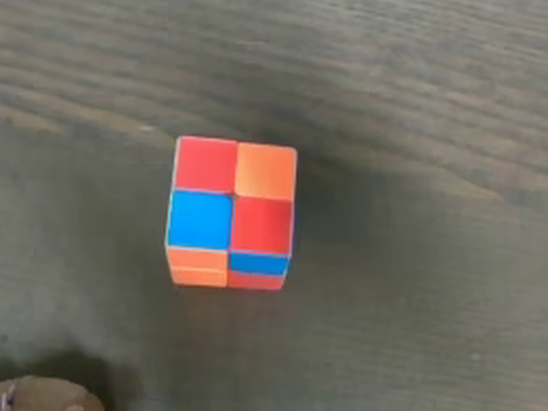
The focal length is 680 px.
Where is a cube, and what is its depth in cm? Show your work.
Pixel: (234, 177)
Opposite edges: (168, 208), (292, 219)
Apparent size = √((292 − 168)² + (219 − 208)²) = 124 px
Physical size ≈ 4.9 cm
Distance from the camera = focal length × physical size / apparent size = 680 × 4.9 / 124 = 26.9 cm
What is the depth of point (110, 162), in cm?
32.7
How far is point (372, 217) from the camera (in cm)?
33.6
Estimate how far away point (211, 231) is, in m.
0.270
